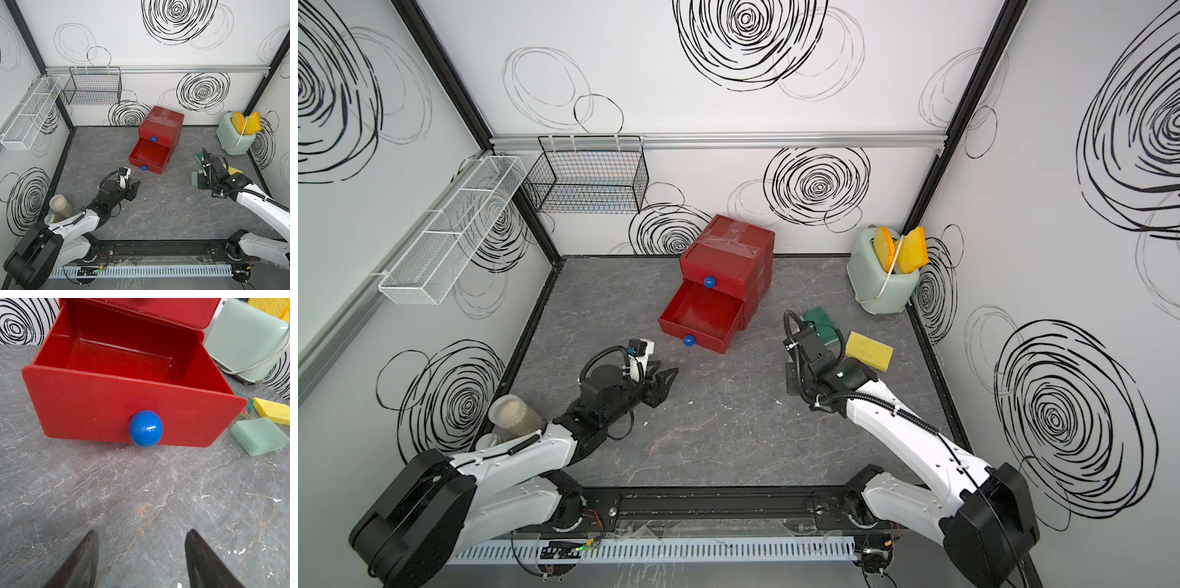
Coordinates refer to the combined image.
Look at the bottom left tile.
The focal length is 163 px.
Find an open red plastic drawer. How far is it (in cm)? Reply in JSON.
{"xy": [136, 404], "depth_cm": 13.7}
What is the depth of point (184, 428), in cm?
16.4
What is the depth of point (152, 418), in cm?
13.2
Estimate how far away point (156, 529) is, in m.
0.198
